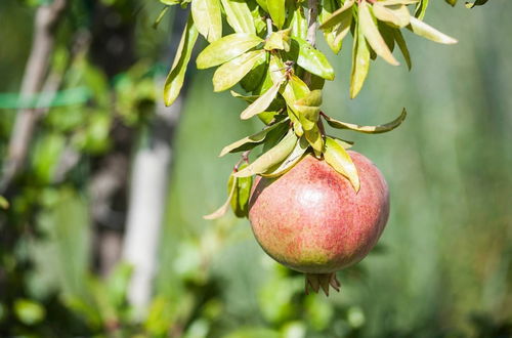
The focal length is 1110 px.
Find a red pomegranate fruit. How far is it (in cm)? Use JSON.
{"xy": [320, 217], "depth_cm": 64.2}
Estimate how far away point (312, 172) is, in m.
0.653
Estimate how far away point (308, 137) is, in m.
0.650
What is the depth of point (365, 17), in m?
0.614
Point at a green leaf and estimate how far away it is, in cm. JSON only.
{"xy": [180, 64], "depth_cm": 68.0}
